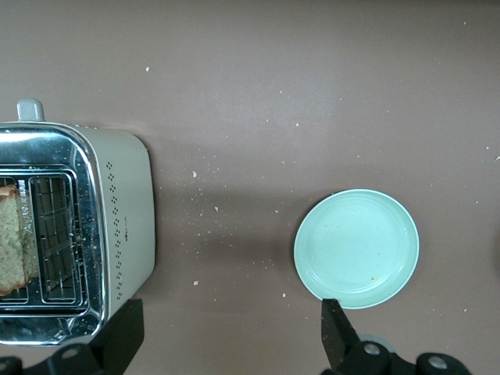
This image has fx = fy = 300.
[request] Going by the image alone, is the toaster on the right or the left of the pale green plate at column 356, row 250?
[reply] Left
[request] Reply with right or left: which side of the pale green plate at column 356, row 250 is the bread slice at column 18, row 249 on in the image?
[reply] Left
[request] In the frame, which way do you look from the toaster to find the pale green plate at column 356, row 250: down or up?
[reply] Down
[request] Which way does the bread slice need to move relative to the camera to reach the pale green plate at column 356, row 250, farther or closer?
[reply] Farther
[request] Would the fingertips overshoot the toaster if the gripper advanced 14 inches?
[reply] Yes
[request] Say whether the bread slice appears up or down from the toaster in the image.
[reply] Down
